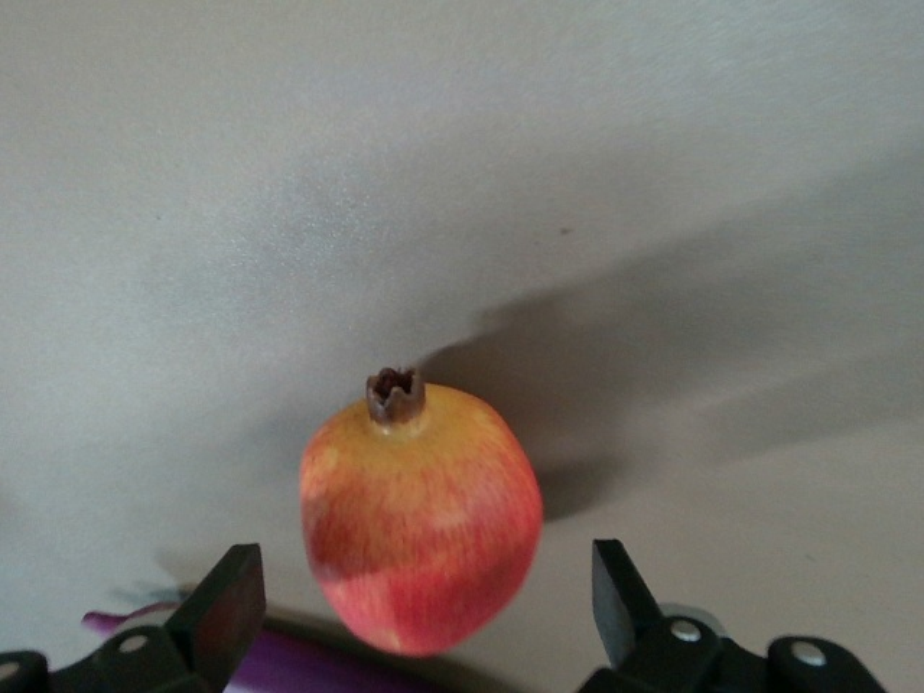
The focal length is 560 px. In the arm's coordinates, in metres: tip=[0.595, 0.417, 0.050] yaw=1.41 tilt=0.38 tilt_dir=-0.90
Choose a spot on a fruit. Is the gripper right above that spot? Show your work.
Fruit: pixel (417, 511)
Spot straight below the gripper: (428, 552)
Error right in the image ~ 0.003 m
Error up in the image ~ 0.026 m
Image right, in the arm's axes = (cos(yaw), sin(yaw)) = (cos(1.41), sin(1.41)) = (0.160, 0.987)
Image up, in the arm's axes = (-sin(yaw), cos(yaw)) = (-0.987, 0.160)
Move = error right * image right + error up * image up = 0.003 * (0.160, 0.987) + 0.026 * (-0.987, 0.160) = (-0.025, 0.007) m
Goal = tip + move = (0.595, 0.417) + (-0.025, 0.007) = (0.570, 0.424) m
Distance to move = sqrt((-0.025)**2 + 0.007**2) = 0.026 m
Lined up (within 0.02 m)? 0.026 >= 0.02, so no
